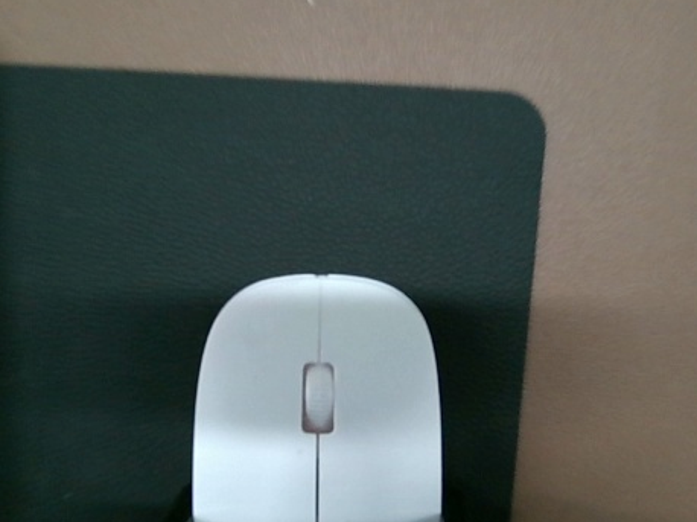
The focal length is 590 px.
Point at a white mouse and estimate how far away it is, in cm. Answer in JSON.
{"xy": [317, 469], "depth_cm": 13.1}
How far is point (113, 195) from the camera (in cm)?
15.0
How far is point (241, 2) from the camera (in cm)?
14.7
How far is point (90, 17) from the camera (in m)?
0.15
